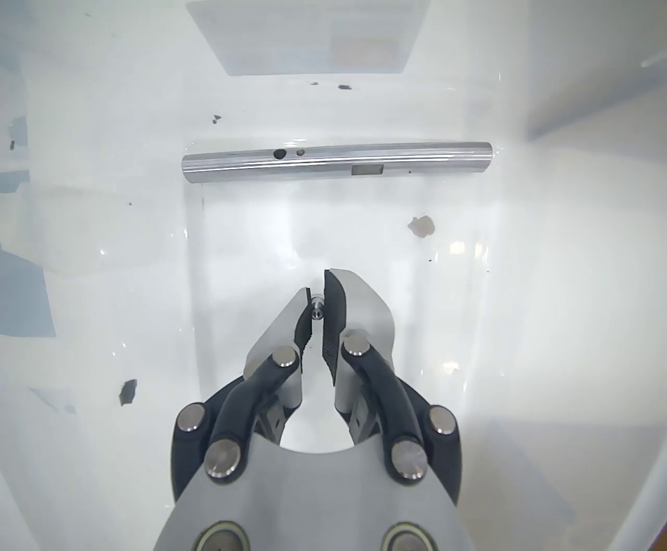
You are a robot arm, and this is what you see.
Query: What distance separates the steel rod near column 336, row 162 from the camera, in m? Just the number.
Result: 0.131
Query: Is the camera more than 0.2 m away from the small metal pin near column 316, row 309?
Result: No
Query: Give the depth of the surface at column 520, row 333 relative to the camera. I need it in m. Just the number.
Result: 0.153
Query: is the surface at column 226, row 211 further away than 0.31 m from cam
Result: No
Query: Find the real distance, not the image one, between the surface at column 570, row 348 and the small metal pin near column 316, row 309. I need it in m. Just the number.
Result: 0.171
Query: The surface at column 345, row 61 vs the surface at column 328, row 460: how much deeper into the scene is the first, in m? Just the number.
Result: 0.074
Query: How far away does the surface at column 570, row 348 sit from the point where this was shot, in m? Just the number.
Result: 0.153
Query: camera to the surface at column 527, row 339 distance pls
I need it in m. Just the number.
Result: 0.154
